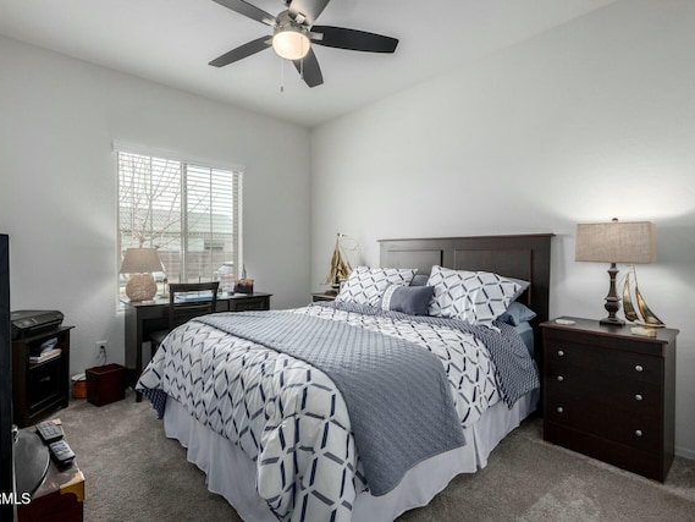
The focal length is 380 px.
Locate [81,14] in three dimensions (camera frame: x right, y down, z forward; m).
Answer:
(-1.91, -1.77, 2.64)

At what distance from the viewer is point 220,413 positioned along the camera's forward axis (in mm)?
1844

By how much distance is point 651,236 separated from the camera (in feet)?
7.42

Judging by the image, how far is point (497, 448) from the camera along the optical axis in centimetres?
240

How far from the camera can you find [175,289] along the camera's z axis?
126 inches

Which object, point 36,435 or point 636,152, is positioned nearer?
point 36,435

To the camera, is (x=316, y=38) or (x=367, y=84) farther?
(x=367, y=84)

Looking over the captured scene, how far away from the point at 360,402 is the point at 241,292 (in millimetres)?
2860

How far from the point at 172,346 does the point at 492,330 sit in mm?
2083

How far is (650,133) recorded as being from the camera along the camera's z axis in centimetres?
251

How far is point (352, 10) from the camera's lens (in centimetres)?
263

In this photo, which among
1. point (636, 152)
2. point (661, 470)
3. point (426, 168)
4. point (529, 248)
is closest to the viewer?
point (661, 470)

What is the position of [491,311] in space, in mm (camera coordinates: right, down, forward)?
(996, 347, 2654)

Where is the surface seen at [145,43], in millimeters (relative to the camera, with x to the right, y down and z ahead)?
(-1645, -1772, 3016)

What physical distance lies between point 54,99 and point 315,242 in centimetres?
307

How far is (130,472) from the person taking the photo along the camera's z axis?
2074mm

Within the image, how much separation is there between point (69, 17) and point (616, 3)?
3855mm

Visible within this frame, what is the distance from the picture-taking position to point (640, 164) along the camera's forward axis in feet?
8.35

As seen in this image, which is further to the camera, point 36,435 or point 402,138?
point 402,138

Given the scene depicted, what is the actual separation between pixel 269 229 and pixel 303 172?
0.96 m

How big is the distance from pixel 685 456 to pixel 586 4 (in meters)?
3.00

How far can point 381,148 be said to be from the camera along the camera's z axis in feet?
13.9

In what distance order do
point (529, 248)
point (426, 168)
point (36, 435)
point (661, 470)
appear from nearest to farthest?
point (36, 435) → point (661, 470) → point (529, 248) → point (426, 168)
